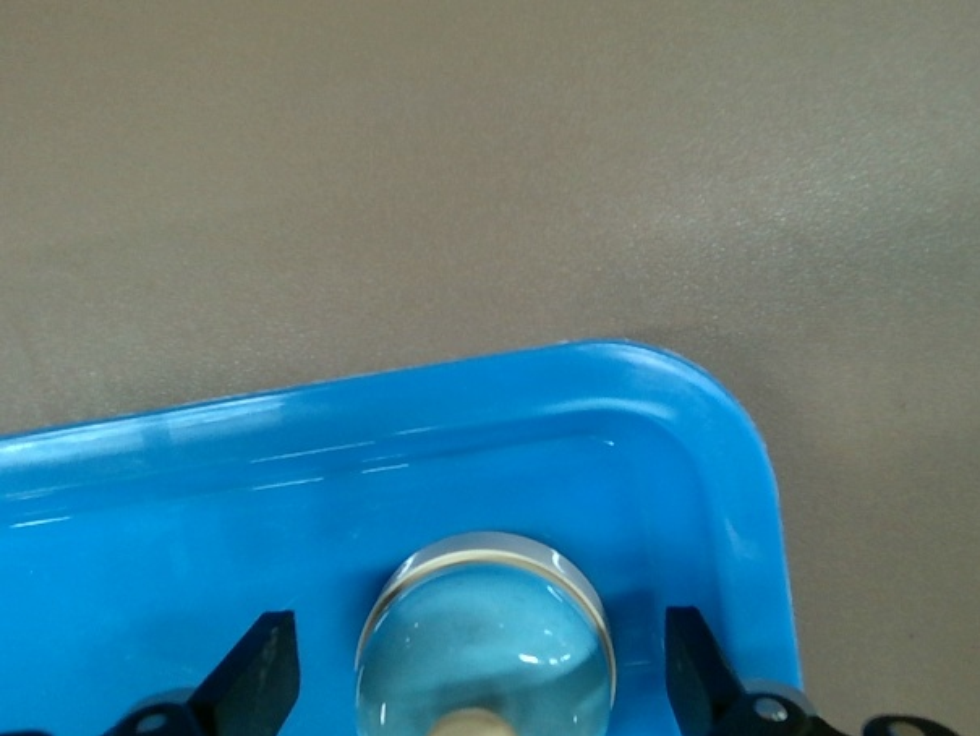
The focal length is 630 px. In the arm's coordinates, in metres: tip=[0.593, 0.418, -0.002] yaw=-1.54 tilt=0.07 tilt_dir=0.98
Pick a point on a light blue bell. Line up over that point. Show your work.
Light blue bell: pixel (486, 658)
Where the gripper would land: (480, 619)
Offset right in the image ~ 0.005 m
Offset up in the image ~ 0.007 m, ignoring height (the point only appears below the landing spot because of the viewpoint)
Image right, in the arm's axes = (cos(yaw), sin(yaw)) = (cos(-1.54), sin(-1.54)) = (0.031, -1.000)
Image up, in the arm's axes = (-sin(yaw), cos(yaw)) = (1.000, 0.031)
Move = offset right * image right + offset up * image up = 0.005 * (0.031, -1.000) + 0.007 * (1.000, 0.031) = (0.007, -0.005) m
Target = tip + move = (0.593, 0.418) + (0.007, -0.005) = (0.600, 0.413) m
Length of the move = sqrt(0.007**2 + (-0.005)**2) = 0.009 m
Already lined up (within 0.02 m)? 0.009 < 0.02, so yes
